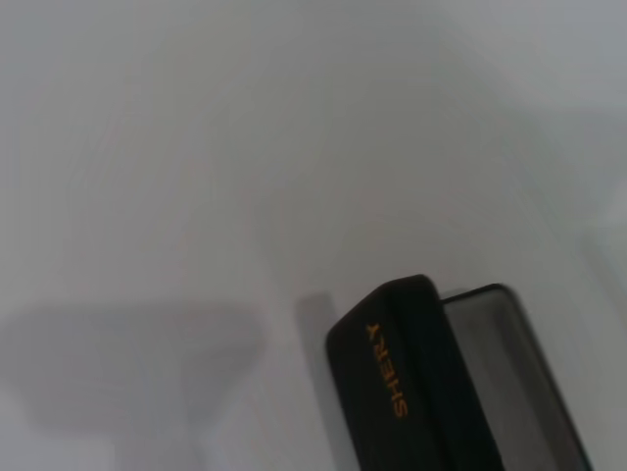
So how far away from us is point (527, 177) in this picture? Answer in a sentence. Looking through the camera, point (527, 177) is about 12.6 inches away.
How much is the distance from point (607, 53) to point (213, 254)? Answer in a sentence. Between point (607, 53) and point (213, 254), the distance is 10.1 inches.
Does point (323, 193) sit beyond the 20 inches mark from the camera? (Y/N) N
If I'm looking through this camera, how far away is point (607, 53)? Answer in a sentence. Point (607, 53) lies at roughly 13.8 inches from the camera.
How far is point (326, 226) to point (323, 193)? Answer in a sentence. Measured in 3D, the distance from point (326, 226) to point (323, 193) is 0.7 inches.
